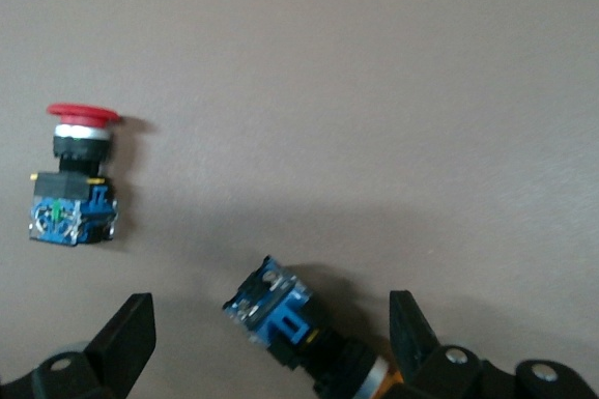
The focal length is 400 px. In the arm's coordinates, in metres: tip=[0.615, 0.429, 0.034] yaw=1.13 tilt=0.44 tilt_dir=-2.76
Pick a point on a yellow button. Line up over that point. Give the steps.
Yellow button: at (307, 339)
Where the gripper would land: (273, 299)
Offset right in the picture ≈ 0.014 m
Offset up in the picture ≈ -0.016 m
Picture right, in the arm's axes = (cos(yaw), sin(yaw)) = (cos(1.13), sin(1.13)) = (0.427, 0.904)
Picture up, in the arm's axes = (-sin(yaw), cos(yaw)) = (-0.904, 0.427)
Move = offset right × picture right + offset up × picture up = 0.014 × (0.427, 0.904) + (-0.016) × (-0.904, 0.427) = (0.020, 0.006) m
Goal = tip + move = (0.615, 0.429) + (0.020, 0.006) = (0.635, 0.435) m
Length of the move = √(0.020² + 0.006²) = 0.021 m
Lined up already (within 0.02 m)? 0.021 ≥ 0.02, so no
